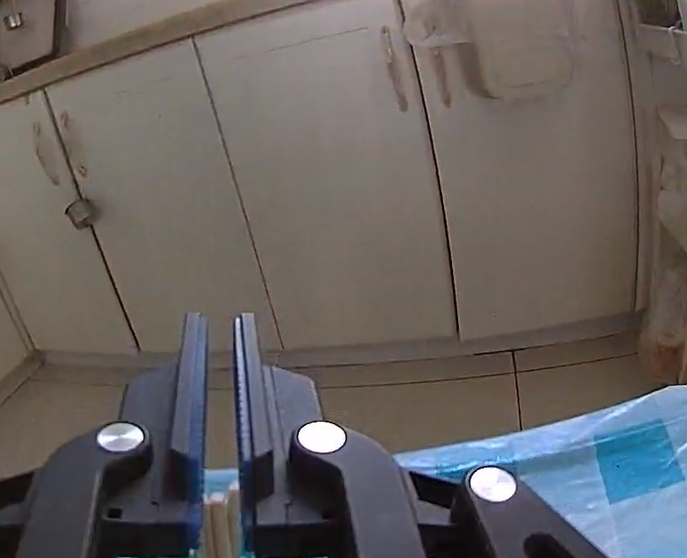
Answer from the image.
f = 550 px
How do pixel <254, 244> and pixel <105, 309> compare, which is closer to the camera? Pixel <254, 244>
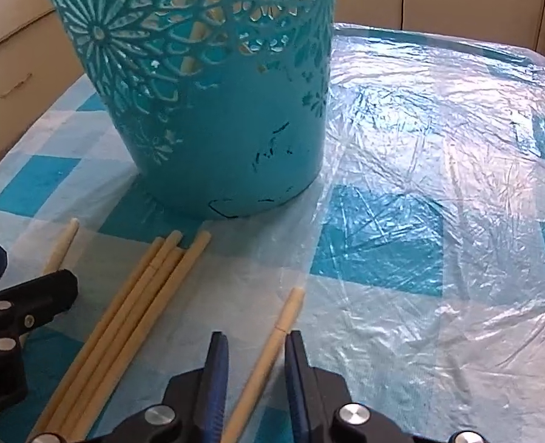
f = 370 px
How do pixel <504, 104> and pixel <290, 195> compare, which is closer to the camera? Pixel <290, 195>
